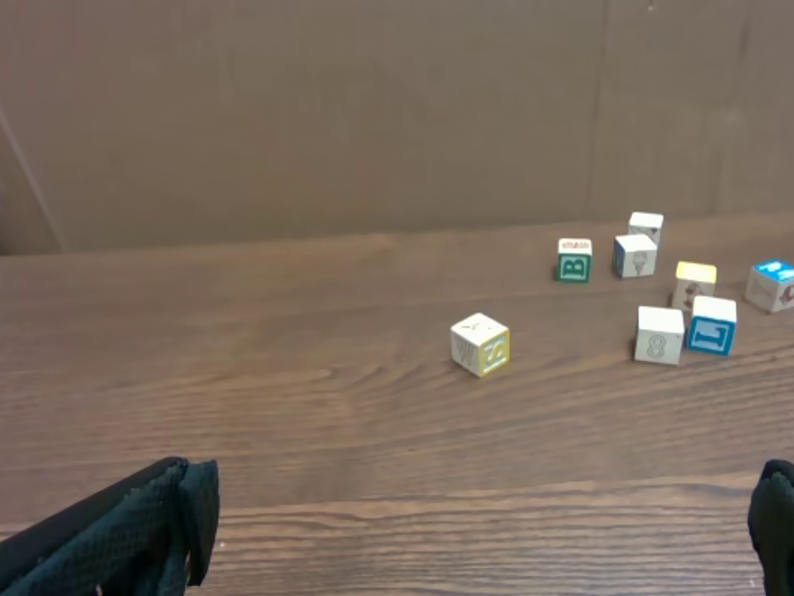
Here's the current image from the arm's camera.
- If the arms must not cross, with one working from the image's left and the other from its right, which object goes to the left arm, the teal-lettered cube at (573, 247) or the blue-and-white cube at (713, 325)?
(a) the blue-and-white cube
(b) the teal-lettered cube
- b
- A hand reaching in from which edge of the photo is less likely to knock the teal-lettered cube at (573, 247), left or right?
(a) left
(b) right
- a
